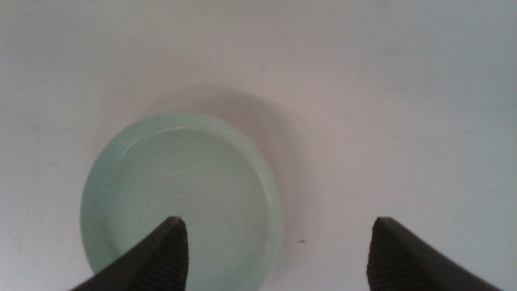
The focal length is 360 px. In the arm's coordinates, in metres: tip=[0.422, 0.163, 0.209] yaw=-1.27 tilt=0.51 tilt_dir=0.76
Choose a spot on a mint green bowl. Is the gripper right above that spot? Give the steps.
Mint green bowl: at (180, 166)
Where the gripper would land: (321, 208)
Error right in the image ~ -0.125 m
Error up in the image ~ 0.036 m
Image right, in the arm's axes = (cos(yaw), sin(yaw)) = (cos(-1.27), sin(-1.27)) = (0.296, -0.955)
Image up, in the arm's axes = (-sin(yaw), cos(yaw)) = (0.955, 0.296)
Move = error right * image right + error up * image up = -0.125 * (0.296, -0.955) + 0.036 * (0.955, 0.296) = (-0.003, 0.130) m
New position = tip + move = (0.422, 0.163) + (-0.003, 0.130) = (0.419, 0.293) m
Distance to move = sqrt((-0.003)**2 + 0.130**2) = 0.130 m
Lined up (within 0.02 m)? 0.130 >= 0.02, so no
